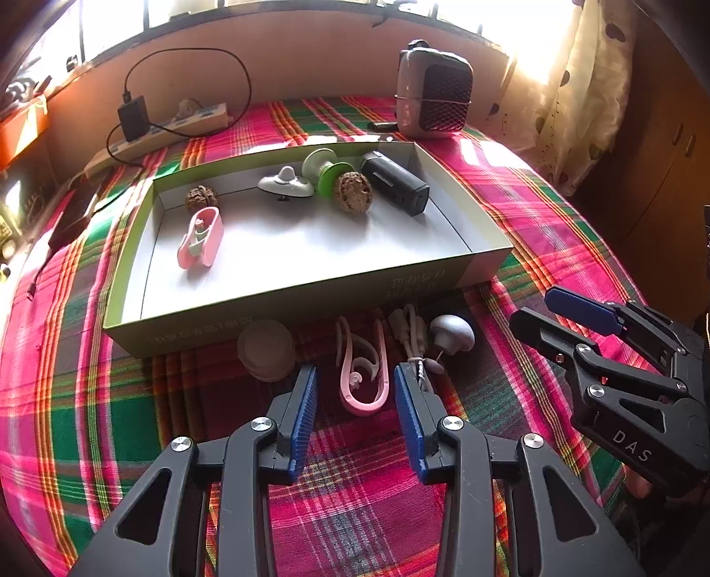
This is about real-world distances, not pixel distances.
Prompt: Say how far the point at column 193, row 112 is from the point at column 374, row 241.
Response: about 38.7cm

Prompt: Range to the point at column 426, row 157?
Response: about 21.3cm

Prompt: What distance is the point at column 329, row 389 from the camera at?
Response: about 13.0cm

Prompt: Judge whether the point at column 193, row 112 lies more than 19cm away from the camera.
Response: yes

